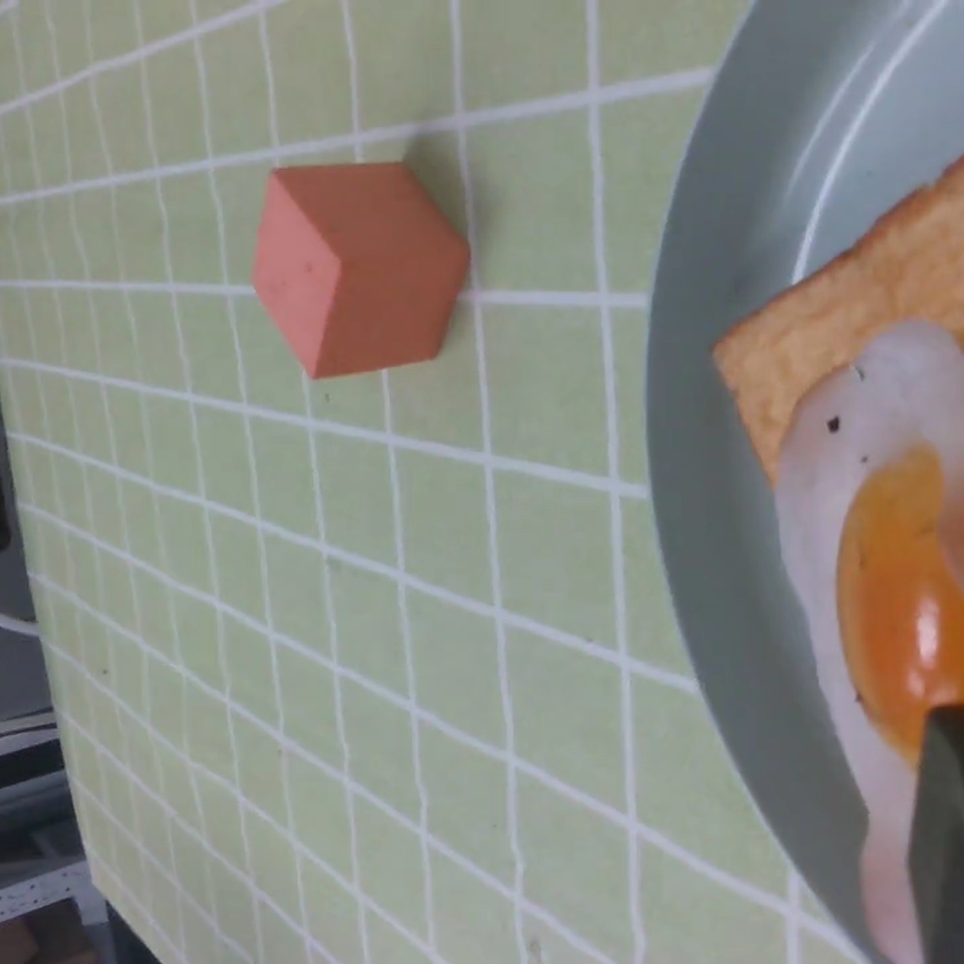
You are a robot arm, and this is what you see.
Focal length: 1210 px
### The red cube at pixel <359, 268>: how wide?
5.4 cm.

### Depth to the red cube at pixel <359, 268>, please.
27.1 cm.

